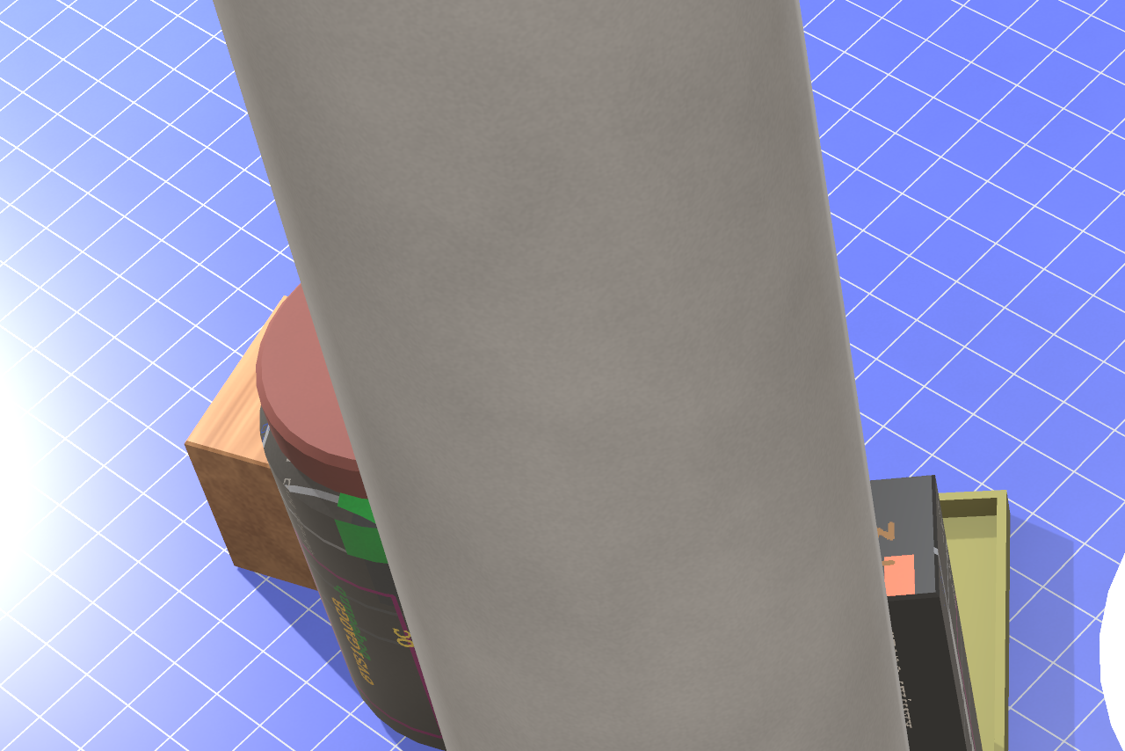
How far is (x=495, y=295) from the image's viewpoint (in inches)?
19.41

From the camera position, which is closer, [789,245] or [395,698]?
[789,245]

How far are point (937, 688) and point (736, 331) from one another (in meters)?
0.322

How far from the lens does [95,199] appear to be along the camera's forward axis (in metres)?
1.157

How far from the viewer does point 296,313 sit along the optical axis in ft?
3.063

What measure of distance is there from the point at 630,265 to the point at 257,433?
519mm

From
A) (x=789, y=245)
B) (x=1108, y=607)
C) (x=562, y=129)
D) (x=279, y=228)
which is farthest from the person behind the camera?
(x=279, y=228)

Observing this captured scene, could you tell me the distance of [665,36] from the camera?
0.467 meters

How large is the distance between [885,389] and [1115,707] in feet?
0.465

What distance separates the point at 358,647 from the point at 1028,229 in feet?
0.819

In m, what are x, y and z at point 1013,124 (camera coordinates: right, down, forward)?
(0.137, -0.076, 1.103)

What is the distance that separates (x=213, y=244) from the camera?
1.133 meters

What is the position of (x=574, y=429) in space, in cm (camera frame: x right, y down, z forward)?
(0.2, 0.8, 51.2)

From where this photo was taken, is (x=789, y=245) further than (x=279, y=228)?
No

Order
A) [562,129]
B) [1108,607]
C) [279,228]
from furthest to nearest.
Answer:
[279,228] → [1108,607] → [562,129]

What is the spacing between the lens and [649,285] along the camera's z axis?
1.624 ft

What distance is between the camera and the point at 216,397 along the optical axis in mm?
1012

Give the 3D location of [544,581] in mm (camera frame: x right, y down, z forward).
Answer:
(-3, 31, 541)

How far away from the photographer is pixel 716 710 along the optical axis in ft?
1.862

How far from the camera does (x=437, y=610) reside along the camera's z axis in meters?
0.565

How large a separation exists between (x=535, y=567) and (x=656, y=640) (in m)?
0.025

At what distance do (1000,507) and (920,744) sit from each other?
0.170 meters
